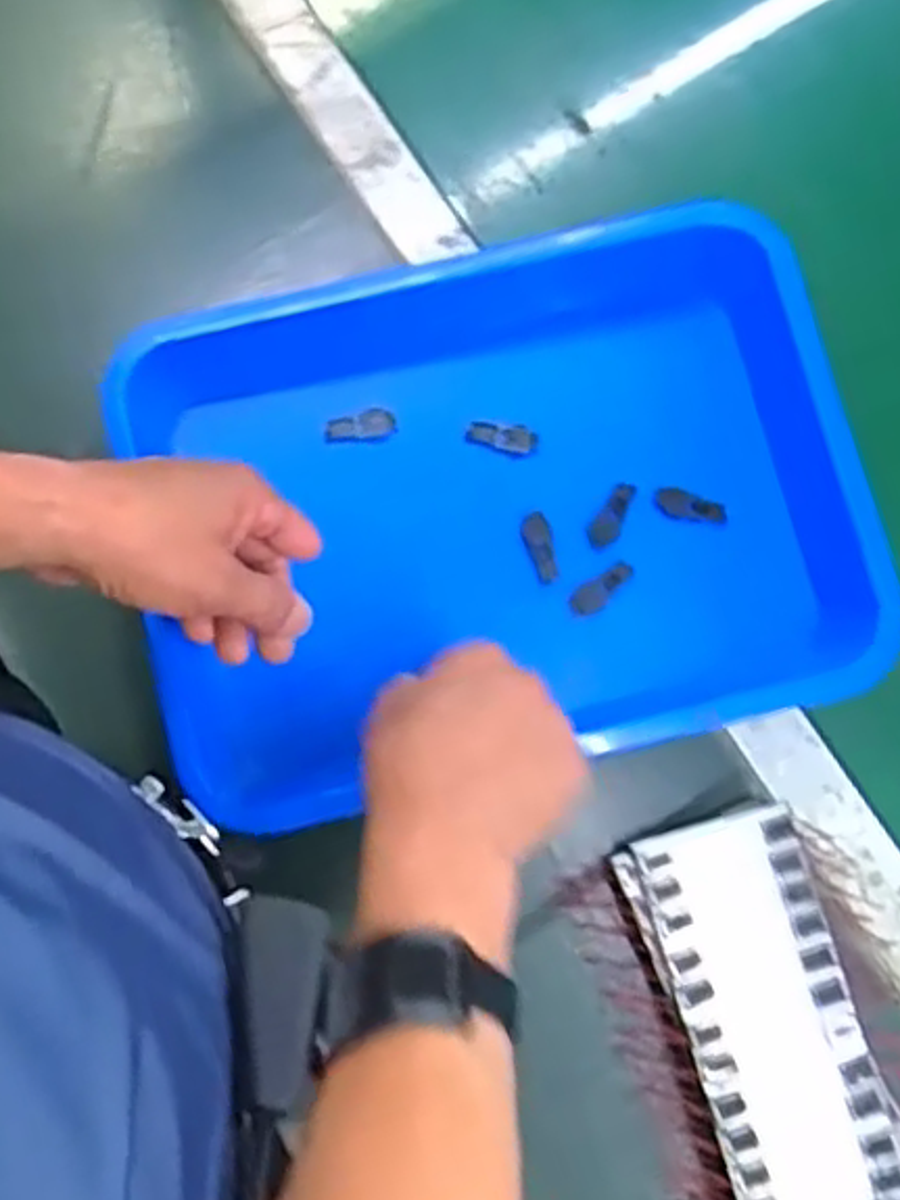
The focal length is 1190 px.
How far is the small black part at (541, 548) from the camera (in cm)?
62.8
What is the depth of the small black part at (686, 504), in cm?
63.7
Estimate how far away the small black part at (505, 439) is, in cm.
63.6
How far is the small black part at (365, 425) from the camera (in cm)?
63.9
